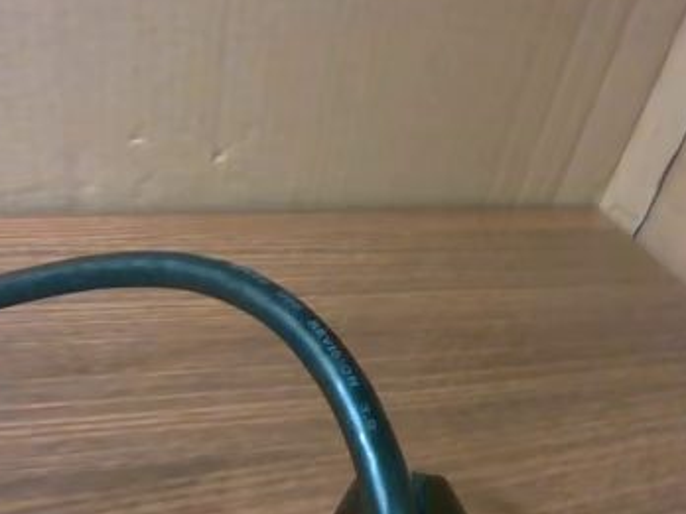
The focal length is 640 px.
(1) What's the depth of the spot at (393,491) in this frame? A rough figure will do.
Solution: About 8 cm from the camera.
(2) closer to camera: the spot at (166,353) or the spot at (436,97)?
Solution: The spot at (166,353), by the look of it.
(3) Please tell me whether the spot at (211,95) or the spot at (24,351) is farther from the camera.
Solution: Farther: the spot at (211,95)
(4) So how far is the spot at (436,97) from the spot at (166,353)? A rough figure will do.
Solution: roughly 17 cm
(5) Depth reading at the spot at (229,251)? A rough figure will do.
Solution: It's roughly 27 cm from the lens.
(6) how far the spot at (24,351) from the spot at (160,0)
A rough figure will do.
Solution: Somewhere around 13 cm.
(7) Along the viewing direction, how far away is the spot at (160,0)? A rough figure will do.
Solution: About 24 cm from the camera.
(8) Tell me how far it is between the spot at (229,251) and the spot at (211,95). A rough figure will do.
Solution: It's about 6 cm.
